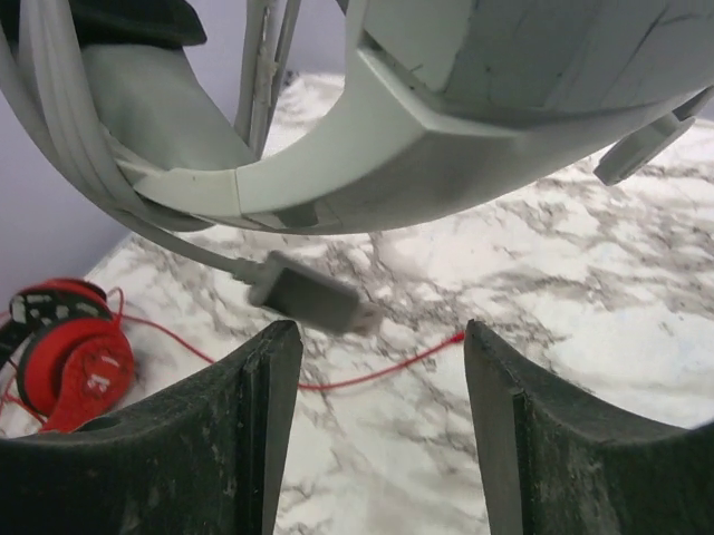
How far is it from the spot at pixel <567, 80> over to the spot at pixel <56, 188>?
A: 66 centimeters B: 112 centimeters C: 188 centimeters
A
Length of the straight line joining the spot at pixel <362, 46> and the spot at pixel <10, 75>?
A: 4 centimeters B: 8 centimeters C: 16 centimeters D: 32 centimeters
B
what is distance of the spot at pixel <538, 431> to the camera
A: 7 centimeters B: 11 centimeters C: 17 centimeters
A
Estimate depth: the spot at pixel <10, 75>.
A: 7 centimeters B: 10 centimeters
B
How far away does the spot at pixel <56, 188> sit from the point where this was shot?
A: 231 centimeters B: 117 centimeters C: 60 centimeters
C
